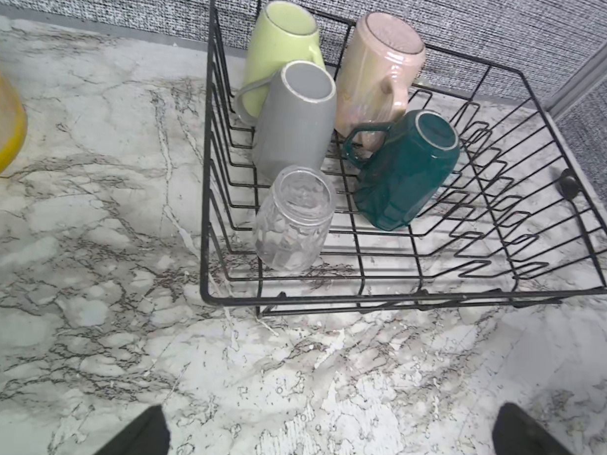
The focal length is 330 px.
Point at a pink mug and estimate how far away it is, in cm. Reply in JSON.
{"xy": [385, 53], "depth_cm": 33.9}
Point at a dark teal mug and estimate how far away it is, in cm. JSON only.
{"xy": [408, 168], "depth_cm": 31.6}
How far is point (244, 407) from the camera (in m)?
0.280
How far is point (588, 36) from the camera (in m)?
0.630
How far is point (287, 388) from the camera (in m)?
0.298
